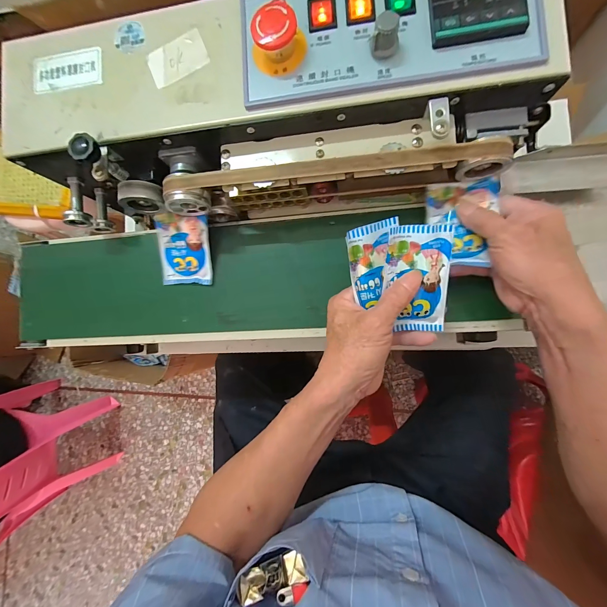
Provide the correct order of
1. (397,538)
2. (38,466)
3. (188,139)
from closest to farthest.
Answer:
(397,538), (188,139), (38,466)

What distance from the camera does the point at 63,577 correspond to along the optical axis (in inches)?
51.15

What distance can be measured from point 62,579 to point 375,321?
6.555 feet

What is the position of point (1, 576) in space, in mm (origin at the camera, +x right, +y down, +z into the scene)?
(-1439, 1299, 1359)

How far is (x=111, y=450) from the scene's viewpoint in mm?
1305

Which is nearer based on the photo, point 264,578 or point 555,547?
point 264,578

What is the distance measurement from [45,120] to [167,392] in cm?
118.5

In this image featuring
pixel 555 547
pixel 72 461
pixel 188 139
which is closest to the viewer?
pixel 188 139

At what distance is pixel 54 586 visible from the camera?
1.31 meters

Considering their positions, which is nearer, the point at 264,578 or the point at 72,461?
the point at 264,578

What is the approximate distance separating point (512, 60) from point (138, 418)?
1.57 m

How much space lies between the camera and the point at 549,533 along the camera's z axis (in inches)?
20.16

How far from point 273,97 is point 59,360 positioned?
1638 mm

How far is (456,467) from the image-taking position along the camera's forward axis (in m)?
0.46

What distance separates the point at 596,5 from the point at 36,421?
2.20 meters

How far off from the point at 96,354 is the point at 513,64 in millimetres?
1116

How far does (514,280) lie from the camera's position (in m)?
0.25

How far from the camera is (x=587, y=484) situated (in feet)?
0.80

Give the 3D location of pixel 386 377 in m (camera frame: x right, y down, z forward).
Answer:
(0.332, 0.294, 1.141)

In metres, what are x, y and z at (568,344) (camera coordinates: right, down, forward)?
(0.217, 0.034, 0.234)

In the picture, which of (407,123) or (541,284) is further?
(407,123)

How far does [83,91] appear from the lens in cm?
29.4

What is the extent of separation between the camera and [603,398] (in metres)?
0.22
